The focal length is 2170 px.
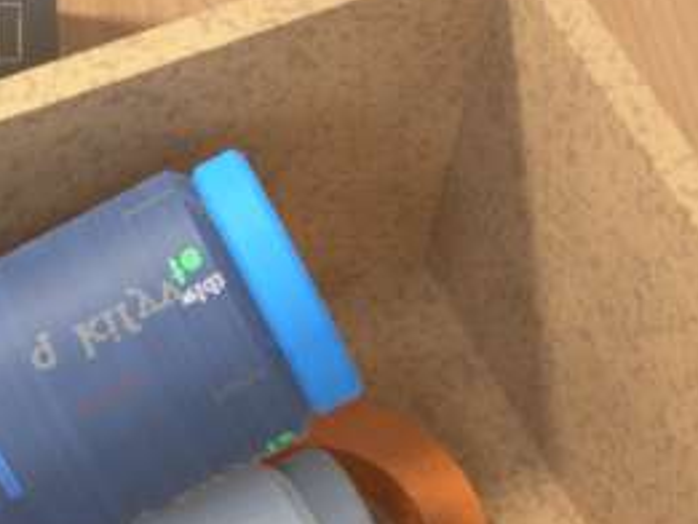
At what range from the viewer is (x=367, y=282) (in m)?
0.77

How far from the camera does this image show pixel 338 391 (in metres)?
0.58

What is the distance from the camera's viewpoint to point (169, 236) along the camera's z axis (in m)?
0.56

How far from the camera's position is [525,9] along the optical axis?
2.115 ft
